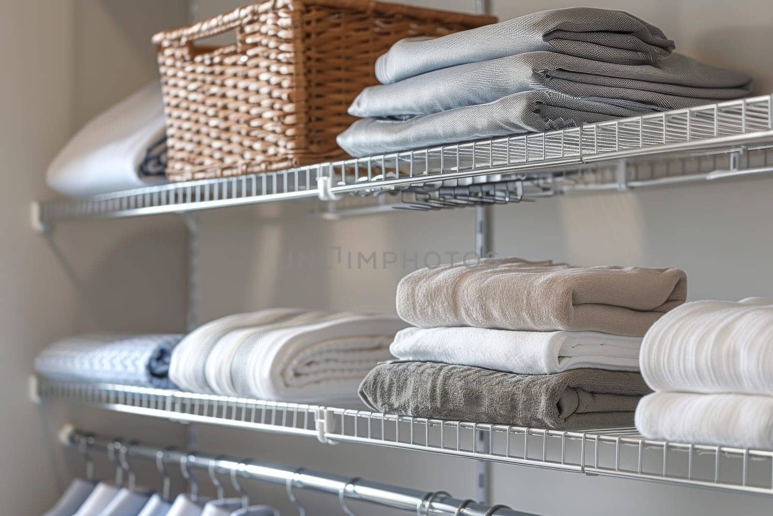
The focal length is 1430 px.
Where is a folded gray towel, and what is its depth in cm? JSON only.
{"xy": [556, 77], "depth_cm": 144.0}
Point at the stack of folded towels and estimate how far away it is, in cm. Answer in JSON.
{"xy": [526, 81], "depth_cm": 143.4}
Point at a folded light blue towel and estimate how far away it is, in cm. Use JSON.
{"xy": [110, 360], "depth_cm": 209.7}
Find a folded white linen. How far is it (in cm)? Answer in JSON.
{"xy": [520, 348], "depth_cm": 146.0}
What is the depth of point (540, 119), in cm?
145.1
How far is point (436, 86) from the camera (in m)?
1.525
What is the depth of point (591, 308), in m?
1.454
